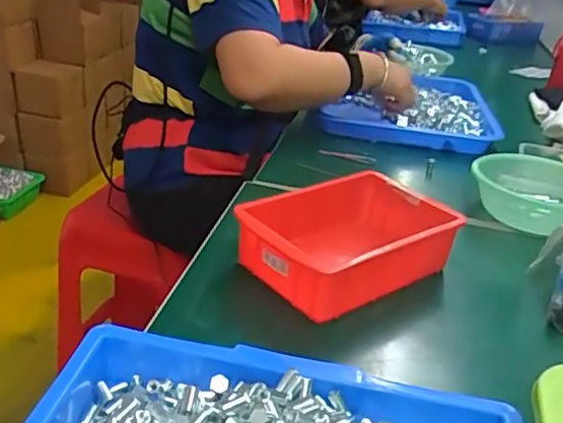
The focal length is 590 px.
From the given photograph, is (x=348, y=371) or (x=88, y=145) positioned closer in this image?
(x=348, y=371)

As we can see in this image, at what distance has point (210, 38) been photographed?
94.9 centimetres

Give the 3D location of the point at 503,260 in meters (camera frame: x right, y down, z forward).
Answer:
(0.244, 0.054, 0.651)

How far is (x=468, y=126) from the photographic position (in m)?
0.99

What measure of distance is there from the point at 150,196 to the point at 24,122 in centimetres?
166.8

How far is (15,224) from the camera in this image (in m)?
2.22

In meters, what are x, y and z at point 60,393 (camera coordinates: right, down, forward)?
(-0.144, 0.118, 0.377)

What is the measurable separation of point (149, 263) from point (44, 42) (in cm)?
176.9

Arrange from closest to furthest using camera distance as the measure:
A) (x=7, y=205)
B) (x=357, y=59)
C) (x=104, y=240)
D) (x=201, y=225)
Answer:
(x=357, y=59) → (x=201, y=225) → (x=104, y=240) → (x=7, y=205)

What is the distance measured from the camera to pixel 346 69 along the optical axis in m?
0.89

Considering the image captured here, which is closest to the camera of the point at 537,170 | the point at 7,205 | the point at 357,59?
the point at 537,170

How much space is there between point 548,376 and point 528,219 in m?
0.42

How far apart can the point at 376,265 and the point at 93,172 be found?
213.9cm

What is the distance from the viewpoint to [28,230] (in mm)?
2208

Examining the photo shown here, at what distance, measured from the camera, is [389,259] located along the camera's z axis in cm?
51.4

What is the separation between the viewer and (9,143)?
248.1 cm

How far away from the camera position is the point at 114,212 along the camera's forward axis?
1160mm

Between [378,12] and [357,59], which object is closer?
[357,59]

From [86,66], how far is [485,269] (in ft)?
7.30

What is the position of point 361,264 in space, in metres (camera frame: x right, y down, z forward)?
(0.067, 0.044, 0.495)

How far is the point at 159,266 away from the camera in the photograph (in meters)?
1.12

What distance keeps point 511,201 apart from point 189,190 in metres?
0.52
